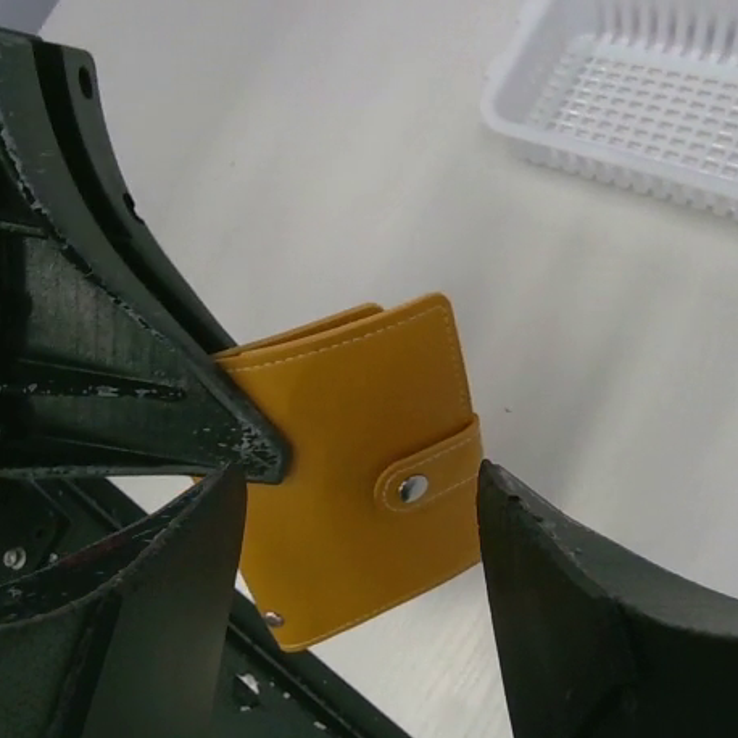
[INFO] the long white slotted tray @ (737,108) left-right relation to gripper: right
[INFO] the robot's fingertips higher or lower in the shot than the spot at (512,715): higher
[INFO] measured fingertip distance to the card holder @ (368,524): 0.043 m
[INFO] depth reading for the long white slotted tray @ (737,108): 0.306 m
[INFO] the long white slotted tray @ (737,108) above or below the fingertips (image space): above
